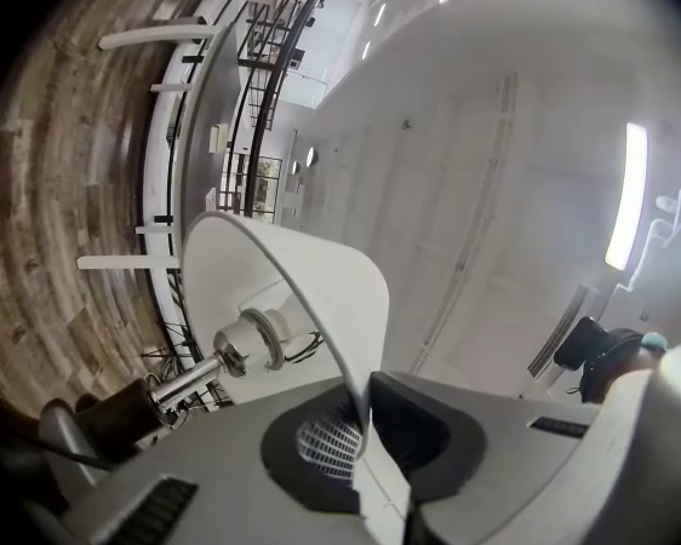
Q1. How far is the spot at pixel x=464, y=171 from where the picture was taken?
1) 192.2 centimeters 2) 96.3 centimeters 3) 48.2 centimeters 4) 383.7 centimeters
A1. 1

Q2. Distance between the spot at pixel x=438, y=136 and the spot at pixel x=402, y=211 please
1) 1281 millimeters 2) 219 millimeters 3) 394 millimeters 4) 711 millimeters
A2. 1

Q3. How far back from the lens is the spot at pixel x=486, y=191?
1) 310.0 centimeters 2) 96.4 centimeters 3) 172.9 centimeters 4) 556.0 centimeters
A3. 3

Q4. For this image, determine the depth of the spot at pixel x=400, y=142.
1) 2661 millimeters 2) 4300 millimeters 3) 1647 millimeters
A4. 1

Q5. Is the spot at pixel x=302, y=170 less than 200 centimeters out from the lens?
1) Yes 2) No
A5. 2

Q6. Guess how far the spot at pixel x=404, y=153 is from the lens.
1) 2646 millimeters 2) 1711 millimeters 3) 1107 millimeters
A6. 1

